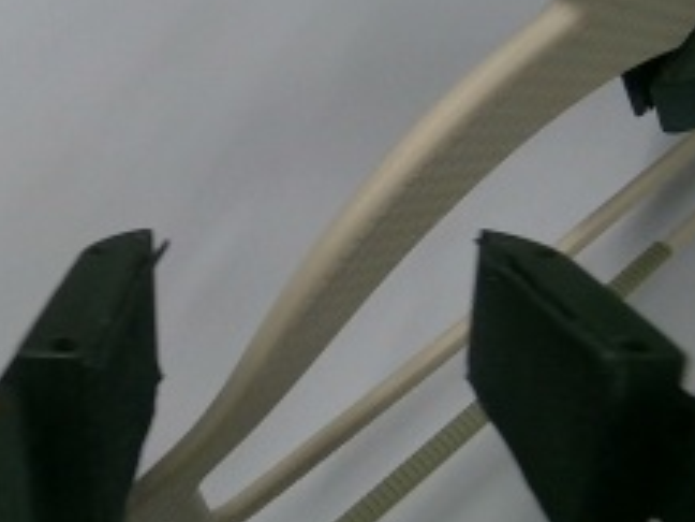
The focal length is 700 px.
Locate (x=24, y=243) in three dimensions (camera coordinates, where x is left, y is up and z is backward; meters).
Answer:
(0.117, 0.006, -0.238)

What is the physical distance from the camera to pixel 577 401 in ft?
0.26

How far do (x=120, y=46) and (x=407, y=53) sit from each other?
0.12 metres

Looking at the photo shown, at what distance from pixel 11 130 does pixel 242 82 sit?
9.7 centimetres

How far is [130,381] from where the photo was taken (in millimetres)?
84

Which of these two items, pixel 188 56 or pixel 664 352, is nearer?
pixel 664 352

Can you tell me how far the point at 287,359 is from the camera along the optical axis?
0.321ft

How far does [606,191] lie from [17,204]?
213mm

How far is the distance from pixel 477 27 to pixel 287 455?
19.8 centimetres

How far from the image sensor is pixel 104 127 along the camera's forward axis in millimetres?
268

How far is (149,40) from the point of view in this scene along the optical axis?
0.29 m

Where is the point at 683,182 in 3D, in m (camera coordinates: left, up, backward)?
(-0.115, 0.028, -0.261)

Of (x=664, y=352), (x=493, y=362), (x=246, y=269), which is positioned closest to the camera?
(x=664, y=352)

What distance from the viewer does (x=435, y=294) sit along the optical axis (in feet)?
0.77

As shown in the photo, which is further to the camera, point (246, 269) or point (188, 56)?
point (188, 56)

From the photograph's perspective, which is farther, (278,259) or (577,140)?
(577,140)

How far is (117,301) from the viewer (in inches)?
3.25

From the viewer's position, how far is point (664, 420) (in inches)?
3.01

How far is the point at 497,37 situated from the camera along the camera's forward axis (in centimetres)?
29.9

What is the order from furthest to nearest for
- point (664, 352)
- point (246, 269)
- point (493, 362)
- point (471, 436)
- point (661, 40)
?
point (246, 269) > point (471, 436) > point (661, 40) > point (493, 362) > point (664, 352)

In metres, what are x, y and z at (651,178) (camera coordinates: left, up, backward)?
(-0.098, 0.027, -0.245)

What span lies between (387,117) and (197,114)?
0.07 metres

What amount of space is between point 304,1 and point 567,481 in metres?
0.27
